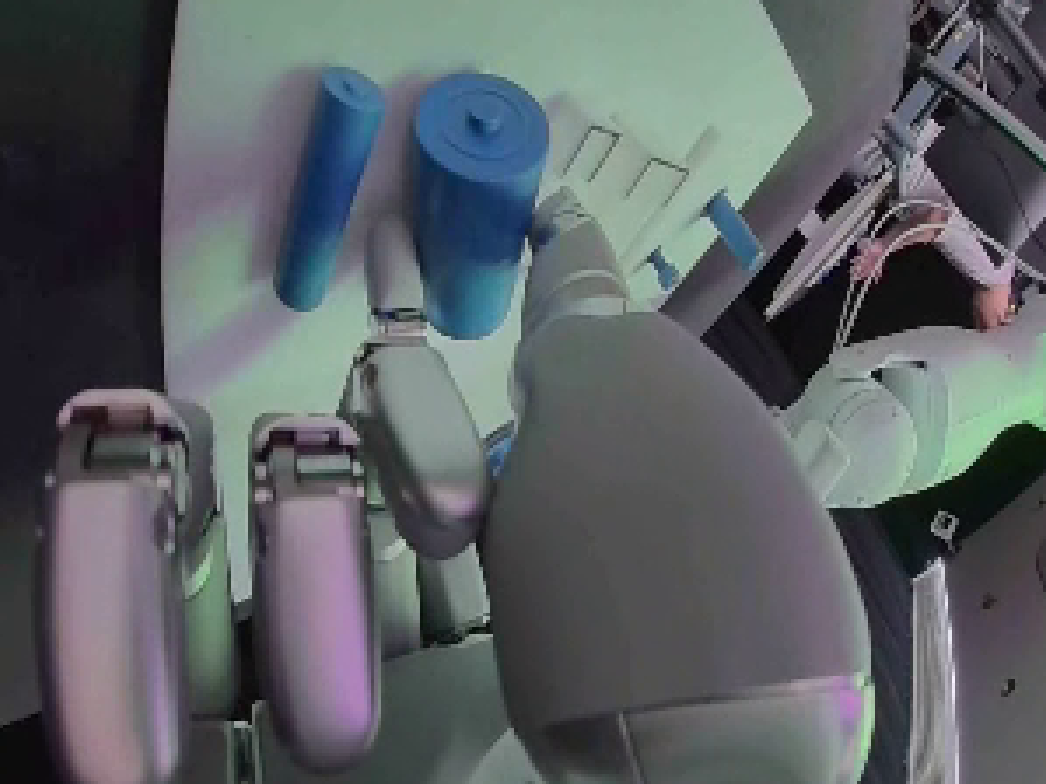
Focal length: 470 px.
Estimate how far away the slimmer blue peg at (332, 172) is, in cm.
9.8
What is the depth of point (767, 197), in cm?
39.0
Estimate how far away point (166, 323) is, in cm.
10.8
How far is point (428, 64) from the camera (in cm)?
10.5
